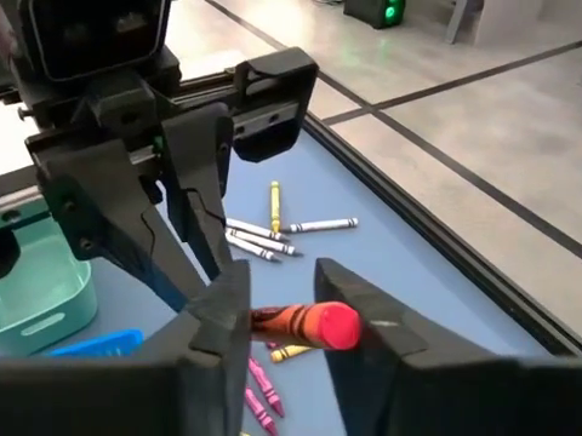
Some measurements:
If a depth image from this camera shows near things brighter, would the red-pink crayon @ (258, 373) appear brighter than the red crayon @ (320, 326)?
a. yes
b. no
b. no
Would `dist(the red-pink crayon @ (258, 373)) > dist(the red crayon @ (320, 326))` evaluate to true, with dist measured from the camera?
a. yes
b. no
a. yes
